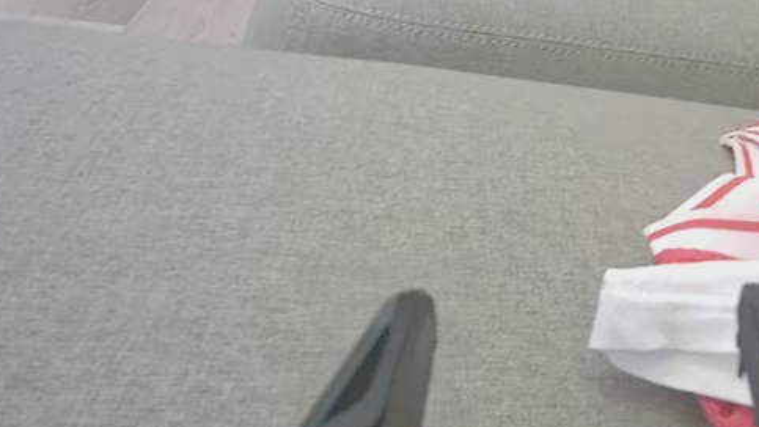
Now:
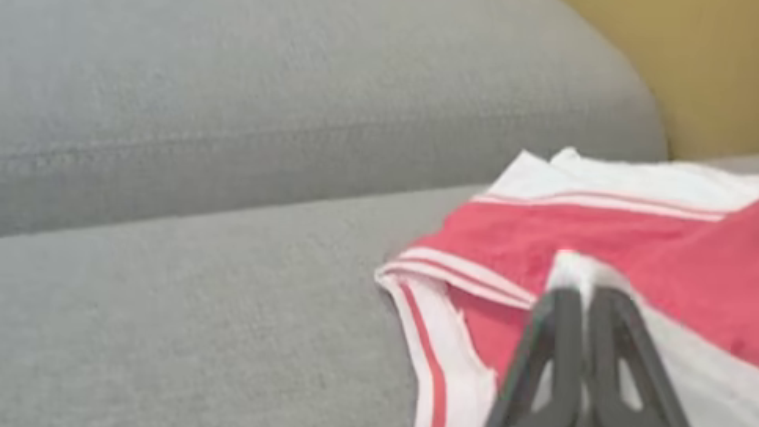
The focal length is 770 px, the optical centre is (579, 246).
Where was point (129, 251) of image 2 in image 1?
[560, 89]
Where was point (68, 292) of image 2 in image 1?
[525, 101]
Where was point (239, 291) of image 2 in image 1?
[643, 127]
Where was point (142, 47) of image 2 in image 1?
out of view
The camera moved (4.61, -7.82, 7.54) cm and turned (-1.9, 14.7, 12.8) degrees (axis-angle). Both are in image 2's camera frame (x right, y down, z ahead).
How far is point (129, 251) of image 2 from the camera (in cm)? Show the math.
Same point in image 1: (560, 89)
Lens distortion: small
Corrected for the turn = (560, 89) rotated by (1.9, -14.7, -12.8) degrees = (317, 86)
Parallax in x = 317 − 129 = 188 px
Pixels from centre = 317 − 579 = -262 px
Depth = (focal length × move right − pixels from centre × move ahead) / parallax = (770 × 4.61 − (-262) × 7.54) / 188 = (3549.7 − (-1975.48)) / 188 = 5525.18 / 188 = 29.4 cm
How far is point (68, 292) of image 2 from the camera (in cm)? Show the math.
Same point in image 1: (525, 101)
Lens distortion: too large to triangulate
Depth by eye ≈ 26.1 cm
